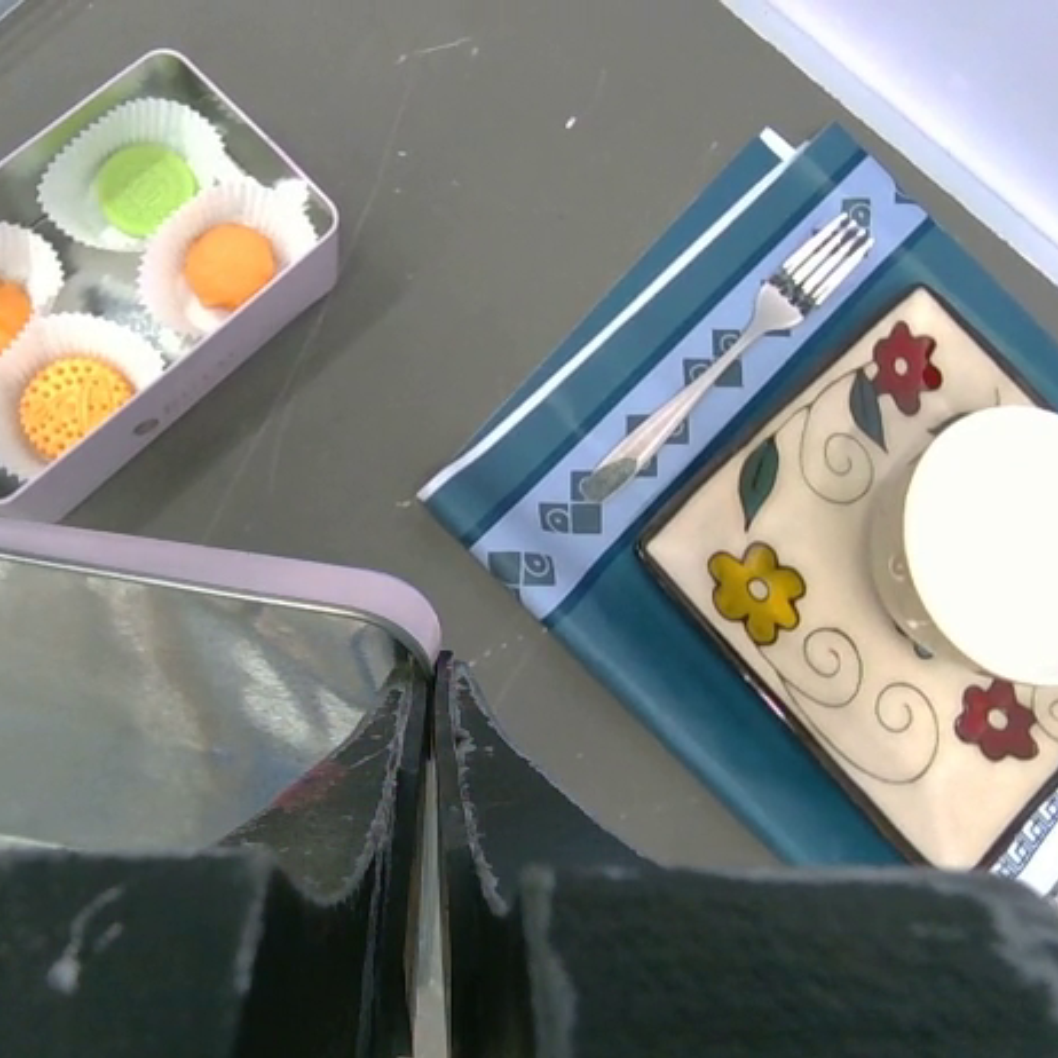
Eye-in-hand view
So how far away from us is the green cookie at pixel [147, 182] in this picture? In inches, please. 16.2 in
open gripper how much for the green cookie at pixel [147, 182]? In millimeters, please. 45 mm
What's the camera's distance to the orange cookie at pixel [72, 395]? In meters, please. 0.387 m
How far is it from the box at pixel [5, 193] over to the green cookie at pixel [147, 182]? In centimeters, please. 6.1 cm
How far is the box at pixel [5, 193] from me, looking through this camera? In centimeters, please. 38.3 cm
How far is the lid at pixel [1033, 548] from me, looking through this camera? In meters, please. 0.365 m
